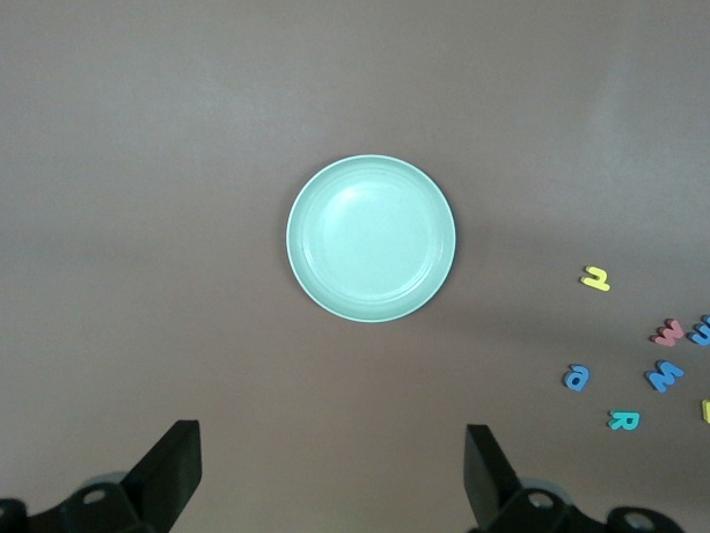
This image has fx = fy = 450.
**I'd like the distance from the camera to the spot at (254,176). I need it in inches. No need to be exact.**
~22 in

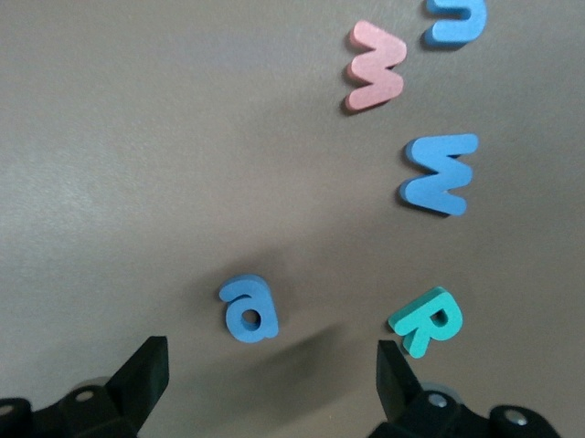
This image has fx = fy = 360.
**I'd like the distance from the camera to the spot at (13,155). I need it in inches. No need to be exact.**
~6 in

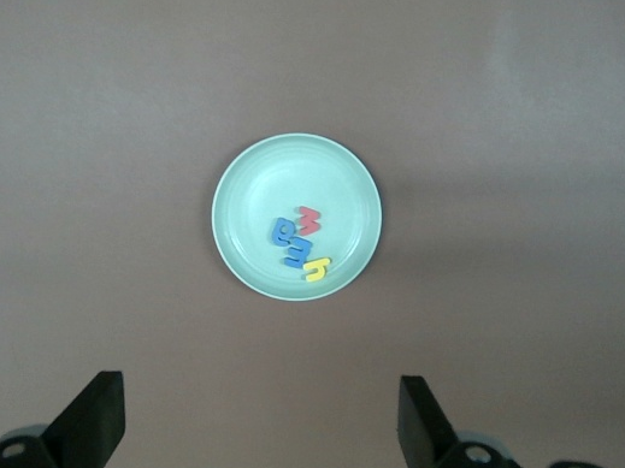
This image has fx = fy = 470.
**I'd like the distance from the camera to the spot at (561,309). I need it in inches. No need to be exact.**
~25 in

